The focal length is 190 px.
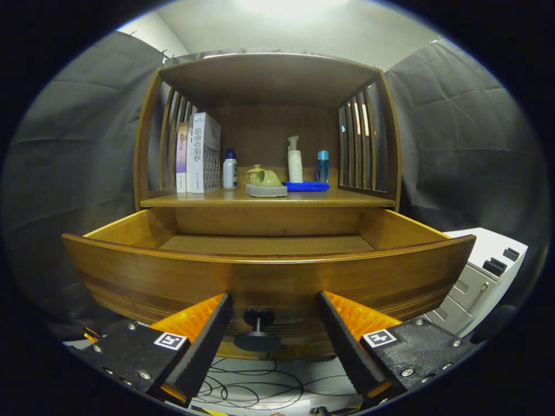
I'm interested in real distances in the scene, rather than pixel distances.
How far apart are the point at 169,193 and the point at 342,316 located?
0.498m

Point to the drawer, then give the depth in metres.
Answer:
(266,272), 0.137 metres

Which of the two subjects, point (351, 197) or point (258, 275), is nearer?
point (258, 275)

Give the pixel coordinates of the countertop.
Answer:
(266, 199)

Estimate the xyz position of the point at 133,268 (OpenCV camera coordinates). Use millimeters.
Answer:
(-139, 66, 135)

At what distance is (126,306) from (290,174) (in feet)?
1.856

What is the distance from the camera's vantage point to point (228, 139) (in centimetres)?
63.1

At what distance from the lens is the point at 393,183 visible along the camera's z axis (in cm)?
34.4

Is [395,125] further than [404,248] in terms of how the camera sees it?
Yes

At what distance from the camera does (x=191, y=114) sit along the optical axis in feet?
1.691

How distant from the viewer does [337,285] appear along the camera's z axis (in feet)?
0.466

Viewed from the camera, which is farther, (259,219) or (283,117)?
(283,117)

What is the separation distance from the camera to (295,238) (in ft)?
1.485

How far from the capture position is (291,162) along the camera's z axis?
0.583 metres

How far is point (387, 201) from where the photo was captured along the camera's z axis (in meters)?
0.346

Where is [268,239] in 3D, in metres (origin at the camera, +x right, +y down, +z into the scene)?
(-0.021, 0.086, 0.447)

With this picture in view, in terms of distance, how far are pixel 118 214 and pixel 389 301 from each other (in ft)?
3.429

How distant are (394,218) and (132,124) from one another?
1.230m

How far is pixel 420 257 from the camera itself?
0.470 ft
